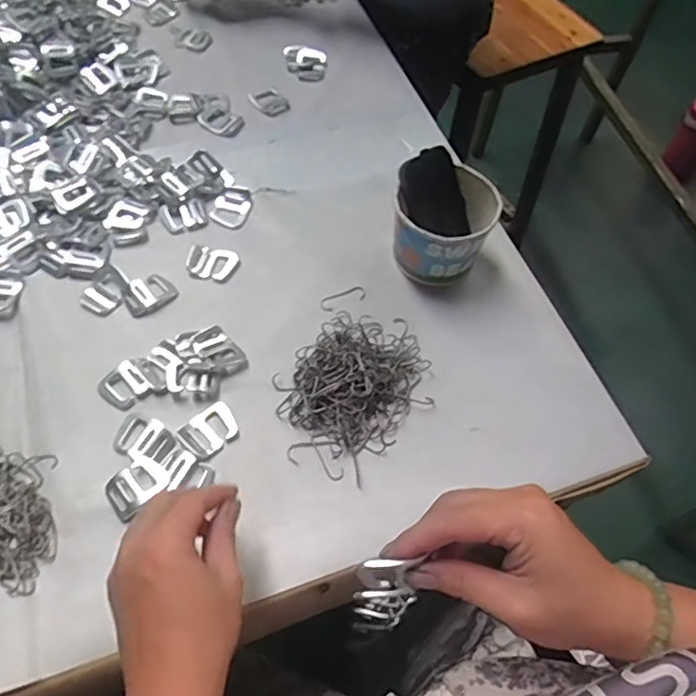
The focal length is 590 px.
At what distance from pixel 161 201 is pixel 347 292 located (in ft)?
0.691

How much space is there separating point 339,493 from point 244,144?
40.1 cm

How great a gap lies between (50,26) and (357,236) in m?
0.444

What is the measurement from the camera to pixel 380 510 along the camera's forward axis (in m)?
0.451

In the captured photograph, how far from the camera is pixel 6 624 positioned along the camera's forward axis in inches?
15.66

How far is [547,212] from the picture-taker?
1.685 meters

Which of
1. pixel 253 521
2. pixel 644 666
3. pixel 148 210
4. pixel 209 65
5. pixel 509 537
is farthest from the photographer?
pixel 209 65

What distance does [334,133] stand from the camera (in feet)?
2.190

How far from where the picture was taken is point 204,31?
746 mm

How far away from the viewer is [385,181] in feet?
2.071

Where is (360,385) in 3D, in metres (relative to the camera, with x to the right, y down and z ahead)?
(0.010, 0.031, 0.485)

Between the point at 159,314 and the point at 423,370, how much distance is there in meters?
0.243

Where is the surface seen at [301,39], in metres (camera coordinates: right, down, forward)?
(-0.059, -0.389, 0.746)

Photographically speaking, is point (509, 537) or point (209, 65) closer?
point (509, 537)

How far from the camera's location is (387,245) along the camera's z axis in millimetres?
586

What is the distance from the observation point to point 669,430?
5.445ft

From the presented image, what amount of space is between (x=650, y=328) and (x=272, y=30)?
1.287 m

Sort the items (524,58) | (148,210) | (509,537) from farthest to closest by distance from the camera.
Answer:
(524,58) > (148,210) > (509,537)

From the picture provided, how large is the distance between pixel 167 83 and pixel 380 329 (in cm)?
41.7

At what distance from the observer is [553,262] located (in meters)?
1.753

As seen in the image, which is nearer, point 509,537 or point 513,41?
point 509,537

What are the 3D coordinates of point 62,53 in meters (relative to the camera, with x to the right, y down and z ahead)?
(-0.324, -0.334, 0.670)

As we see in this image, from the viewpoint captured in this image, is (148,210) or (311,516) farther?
(148,210)
